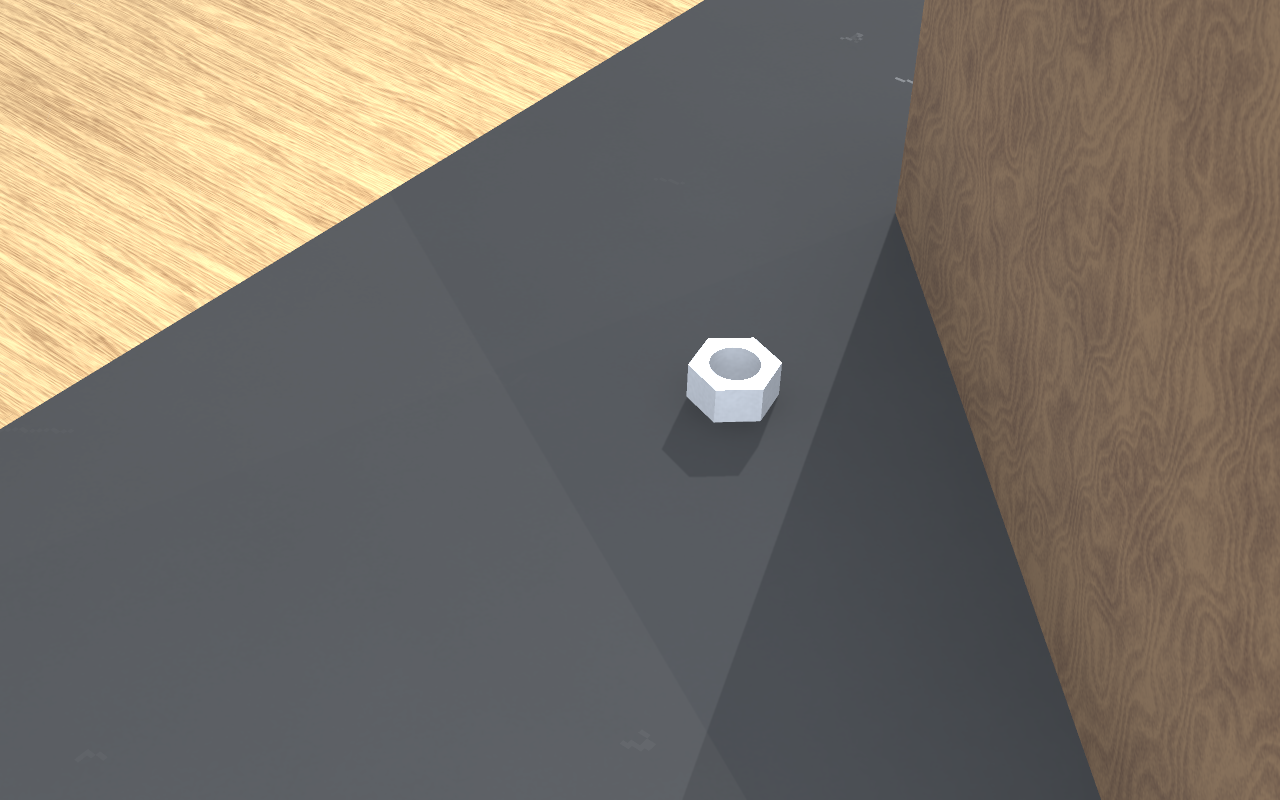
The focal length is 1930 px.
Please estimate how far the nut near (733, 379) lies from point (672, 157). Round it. around 7cm
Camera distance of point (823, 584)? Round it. around 28cm
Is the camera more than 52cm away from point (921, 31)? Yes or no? no
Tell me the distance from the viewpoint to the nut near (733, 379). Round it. around 31cm
